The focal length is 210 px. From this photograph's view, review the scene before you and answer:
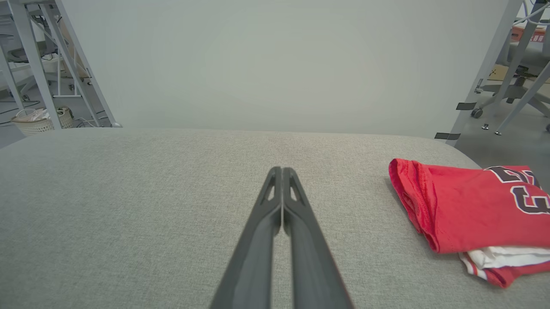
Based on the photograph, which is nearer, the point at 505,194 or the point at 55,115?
the point at 505,194

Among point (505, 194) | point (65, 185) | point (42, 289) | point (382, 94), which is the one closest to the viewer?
point (42, 289)

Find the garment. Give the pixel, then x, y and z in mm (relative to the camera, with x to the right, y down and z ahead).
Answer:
(468, 210), at (234, 66, 241)

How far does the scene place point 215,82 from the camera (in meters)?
0.664

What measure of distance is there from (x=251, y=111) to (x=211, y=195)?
44.2 centimetres

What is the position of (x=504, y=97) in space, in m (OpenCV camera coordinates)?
(1.817, -0.453, 1.547)

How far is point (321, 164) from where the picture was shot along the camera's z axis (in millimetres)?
366

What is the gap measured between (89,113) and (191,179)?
1972 mm

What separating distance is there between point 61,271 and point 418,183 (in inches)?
17.55

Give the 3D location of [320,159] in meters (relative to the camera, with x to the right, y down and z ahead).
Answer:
(0.085, 0.008, 0.379)

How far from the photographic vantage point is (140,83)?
2.367 feet

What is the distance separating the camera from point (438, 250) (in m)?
0.210

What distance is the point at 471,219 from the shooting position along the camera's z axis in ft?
0.757

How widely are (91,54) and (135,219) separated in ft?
2.447

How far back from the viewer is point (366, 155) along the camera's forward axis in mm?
394

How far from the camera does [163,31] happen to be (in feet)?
1.986

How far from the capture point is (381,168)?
0.356 meters

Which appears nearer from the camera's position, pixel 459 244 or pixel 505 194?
pixel 459 244
